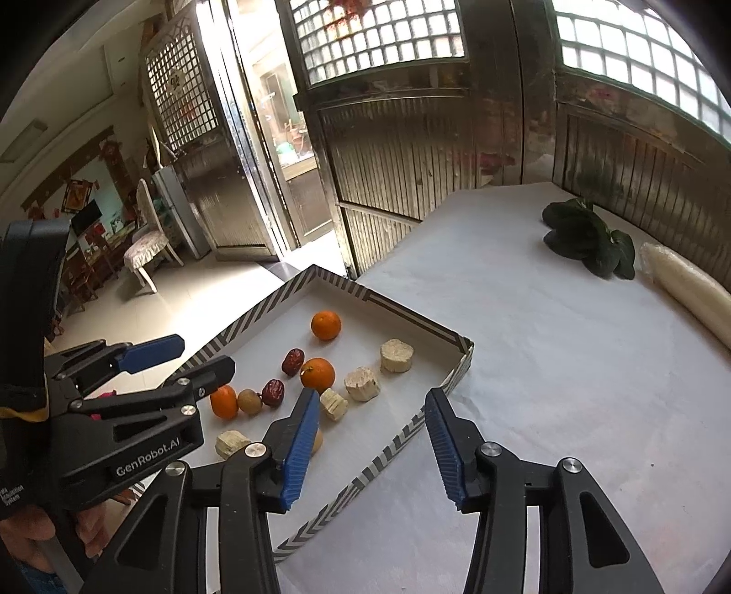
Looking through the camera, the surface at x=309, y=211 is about 6 feet away.
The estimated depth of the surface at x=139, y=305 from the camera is 7 feet.
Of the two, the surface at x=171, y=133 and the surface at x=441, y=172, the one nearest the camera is the surface at x=441, y=172.
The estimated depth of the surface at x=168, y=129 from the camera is 4 feet.
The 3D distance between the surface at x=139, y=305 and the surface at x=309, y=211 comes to 6 feet.
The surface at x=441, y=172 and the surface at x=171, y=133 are 7 feet apart.
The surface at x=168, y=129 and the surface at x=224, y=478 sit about 8 feet from each other.
